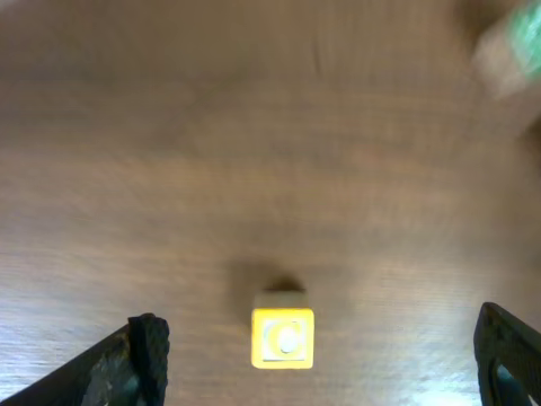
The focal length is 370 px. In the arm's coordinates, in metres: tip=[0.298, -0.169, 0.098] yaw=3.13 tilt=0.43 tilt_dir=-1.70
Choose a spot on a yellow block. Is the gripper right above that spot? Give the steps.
Yellow block: at (282, 326)
Spot straight below the gripper: (296, 258)
Error right in the picture: about -0.007 m
Error up in the picture: about -0.028 m
Picture right, in the arm's axes = (cos(yaw), sin(yaw)) = (cos(3.13), sin(3.13)) = (-1.000, 0.012)
Picture up, in the arm's axes = (-sin(yaw), cos(yaw)) = (-0.012, -1.000)
Move = error right * picture right + error up * picture up = -0.007 * (-1.000, 0.012) + (-0.028) * (-0.012, -1.000) = (0.007, 0.028) m
Goal = tip + move = (0.298, -0.169) + (0.007, 0.028) = (0.305, -0.141) m
Length of the move = sqrt(0.007^2 + 0.028^2) = 0.029 m
Lined up (within 0.02 m)? 0.029 >= 0.02, so no
